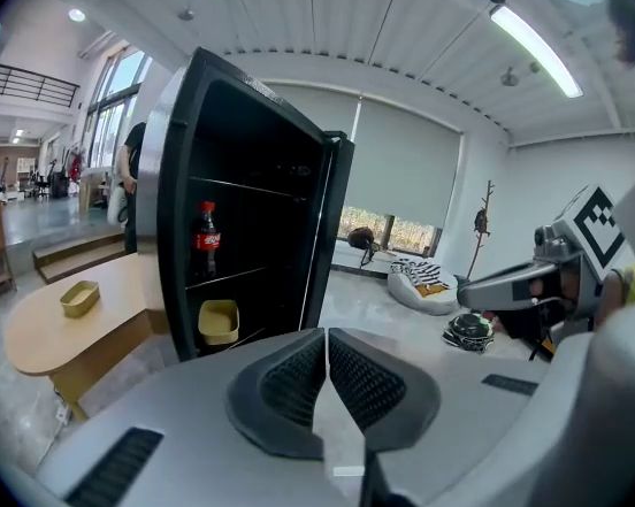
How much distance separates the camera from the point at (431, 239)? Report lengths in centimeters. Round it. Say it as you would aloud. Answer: Two hundred seventy-four centimetres
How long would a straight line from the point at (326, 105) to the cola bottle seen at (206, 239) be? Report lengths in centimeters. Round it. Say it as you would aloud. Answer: Two hundred sixty-six centimetres
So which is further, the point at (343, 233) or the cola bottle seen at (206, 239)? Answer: The point at (343, 233)
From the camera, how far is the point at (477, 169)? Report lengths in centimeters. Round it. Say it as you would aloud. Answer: One hundred ninety-four centimetres
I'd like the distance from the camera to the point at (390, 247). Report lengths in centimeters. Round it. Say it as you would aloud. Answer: Two hundred seventy-six centimetres
